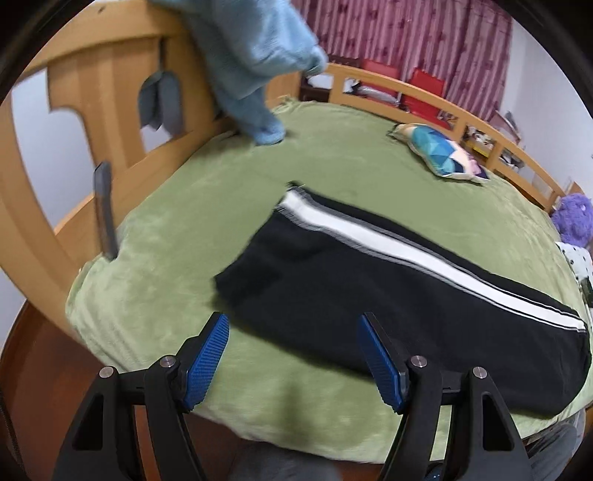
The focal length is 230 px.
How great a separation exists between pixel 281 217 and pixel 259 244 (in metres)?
0.06

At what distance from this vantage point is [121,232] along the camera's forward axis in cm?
26.9

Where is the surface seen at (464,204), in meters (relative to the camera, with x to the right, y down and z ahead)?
(0.486, -0.153, 0.501)

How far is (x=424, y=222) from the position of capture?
1.307 feet

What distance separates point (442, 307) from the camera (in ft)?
0.79

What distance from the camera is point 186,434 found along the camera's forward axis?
1.74 inches

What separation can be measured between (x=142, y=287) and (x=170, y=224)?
113 mm

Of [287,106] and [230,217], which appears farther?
[287,106]

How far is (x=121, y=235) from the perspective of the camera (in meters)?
0.27

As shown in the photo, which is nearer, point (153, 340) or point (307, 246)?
point (153, 340)

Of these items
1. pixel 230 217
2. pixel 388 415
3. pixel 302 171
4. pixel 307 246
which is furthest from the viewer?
pixel 302 171

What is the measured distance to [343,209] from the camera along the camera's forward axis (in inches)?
13.07

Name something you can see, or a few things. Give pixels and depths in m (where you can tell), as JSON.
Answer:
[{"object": "colourful cushion", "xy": [441, 155], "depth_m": 0.562}, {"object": "green bed cover", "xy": [178, 229], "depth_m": 0.291}, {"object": "wooden footboard", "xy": [92, 92]}, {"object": "light blue garment", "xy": [252, 55]}]

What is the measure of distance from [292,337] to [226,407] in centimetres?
9.3

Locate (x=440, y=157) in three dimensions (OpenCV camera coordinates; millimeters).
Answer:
(467, -320, 561)

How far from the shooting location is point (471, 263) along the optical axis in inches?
11.92

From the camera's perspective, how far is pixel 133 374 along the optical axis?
0.07m

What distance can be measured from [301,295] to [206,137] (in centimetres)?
48.6
